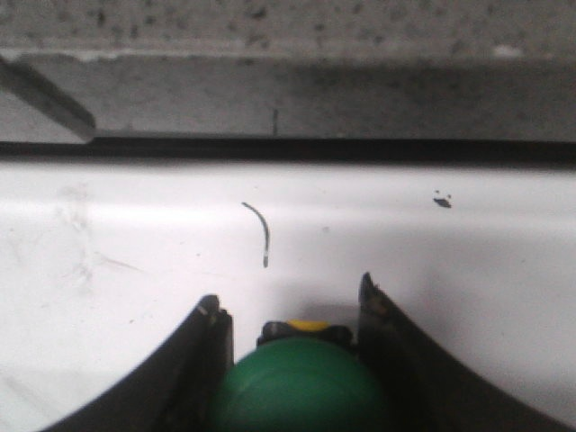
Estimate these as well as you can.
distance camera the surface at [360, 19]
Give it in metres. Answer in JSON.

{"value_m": 0.088}

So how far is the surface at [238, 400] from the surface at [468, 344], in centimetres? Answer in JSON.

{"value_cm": 11.4}

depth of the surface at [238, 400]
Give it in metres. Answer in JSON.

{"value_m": 0.085}

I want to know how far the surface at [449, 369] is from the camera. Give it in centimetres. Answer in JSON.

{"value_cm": 7.7}

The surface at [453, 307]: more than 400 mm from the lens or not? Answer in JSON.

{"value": false}

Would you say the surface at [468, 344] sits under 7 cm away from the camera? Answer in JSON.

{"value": false}

